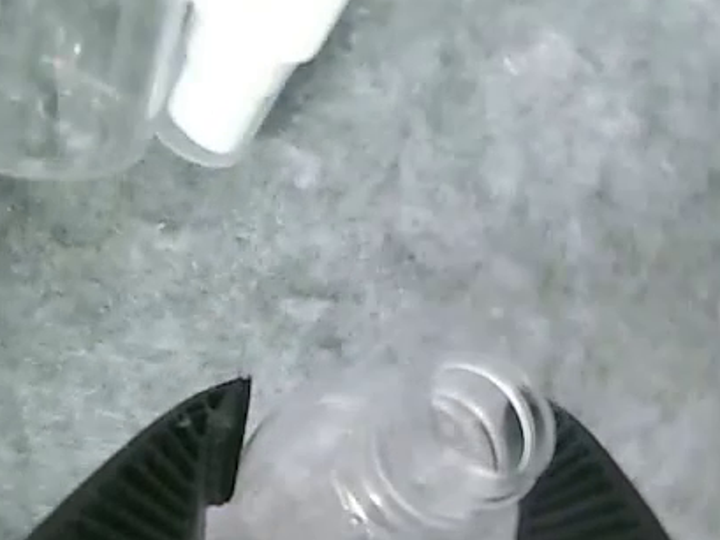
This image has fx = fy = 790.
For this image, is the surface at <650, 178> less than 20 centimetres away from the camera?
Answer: Yep
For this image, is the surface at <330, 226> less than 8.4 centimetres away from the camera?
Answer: Nope
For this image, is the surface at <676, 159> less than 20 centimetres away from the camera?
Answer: Yep
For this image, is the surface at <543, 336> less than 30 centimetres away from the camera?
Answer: Yep
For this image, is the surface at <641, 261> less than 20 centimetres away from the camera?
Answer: Yep
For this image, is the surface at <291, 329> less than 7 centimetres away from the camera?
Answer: Nope
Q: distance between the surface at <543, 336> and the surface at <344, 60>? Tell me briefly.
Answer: I'd say 7.3 centimetres.
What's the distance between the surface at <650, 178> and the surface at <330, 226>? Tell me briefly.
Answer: Best guess: 6.2 centimetres.
